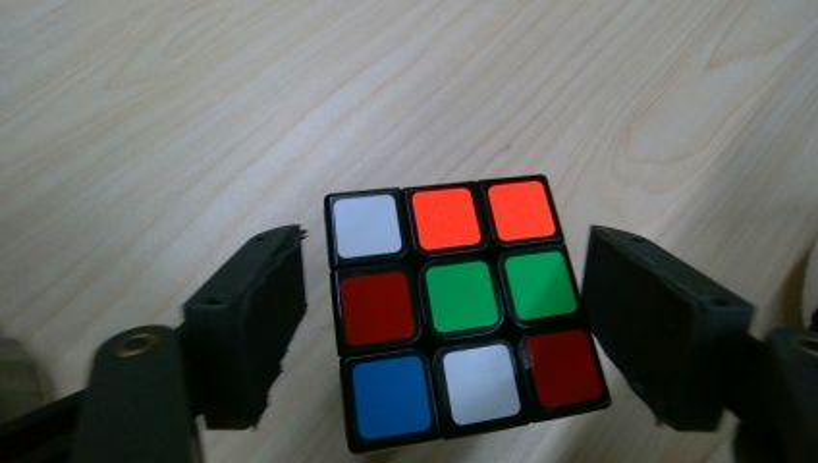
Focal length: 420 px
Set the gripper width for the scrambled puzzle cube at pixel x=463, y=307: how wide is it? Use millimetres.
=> About 55 mm.
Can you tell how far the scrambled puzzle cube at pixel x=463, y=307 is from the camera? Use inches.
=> Looks like 3.6 in.
